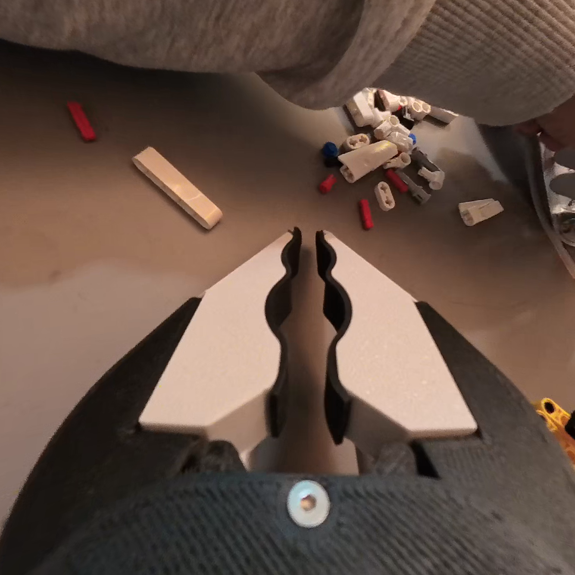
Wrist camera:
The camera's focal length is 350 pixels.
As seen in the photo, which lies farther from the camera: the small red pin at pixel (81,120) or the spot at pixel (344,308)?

small red pin at pixel (81,120)

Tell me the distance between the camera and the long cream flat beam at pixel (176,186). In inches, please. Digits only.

5.4

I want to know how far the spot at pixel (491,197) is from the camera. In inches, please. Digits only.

8.5

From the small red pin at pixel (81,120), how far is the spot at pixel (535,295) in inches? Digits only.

10.1

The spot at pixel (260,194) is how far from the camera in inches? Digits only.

6.2

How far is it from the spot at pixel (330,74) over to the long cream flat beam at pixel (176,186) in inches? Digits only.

2.8

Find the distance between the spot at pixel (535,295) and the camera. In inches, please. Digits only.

8.2

